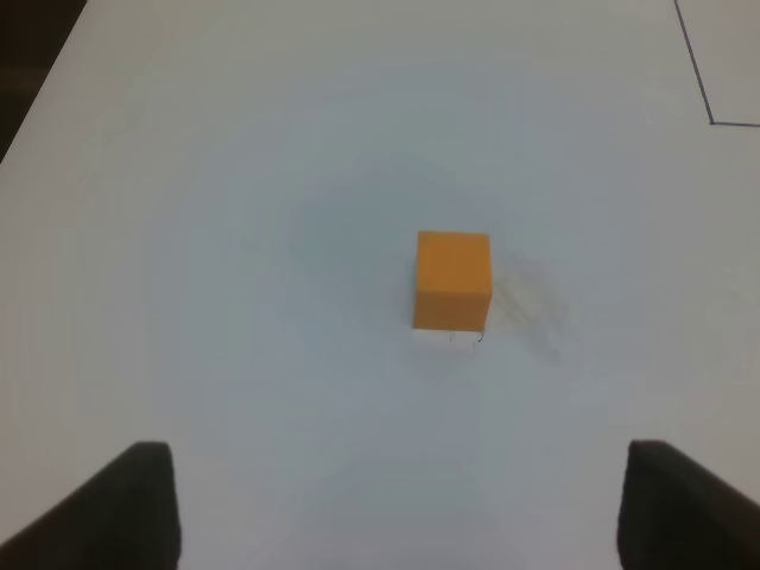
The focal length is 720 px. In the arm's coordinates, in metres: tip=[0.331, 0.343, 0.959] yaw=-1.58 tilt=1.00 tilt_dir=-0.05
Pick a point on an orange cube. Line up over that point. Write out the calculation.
Orange cube: pixel (451, 278)
Spot straight below the gripper: below the image
Gap right in the image ≈ 0.043 m
Gap up in the image ≈ 0.168 m
Image right, in the arm's axes = (cos(yaw), sin(yaw)) = (cos(-1.58), sin(-1.58)) = (-0.009, -1.000)
Image up, in the arm's axes = (-sin(yaw), cos(yaw)) = (1.000, -0.009)
Move = gap right × image right + gap up × image up = 0.043 × (-0.009, -1.000) + 0.168 × (1.000, -0.009) = (0.168, -0.045) m
New position = tip + move = (0.331, 0.343) + (0.168, -0.045) = (0.499, 0.298) m
Distance to move = √(0.168² + (-0.045)²) = 0.174 m
Already lined up (within 0.02 m)? 0.174 ≥ 0.02, so no
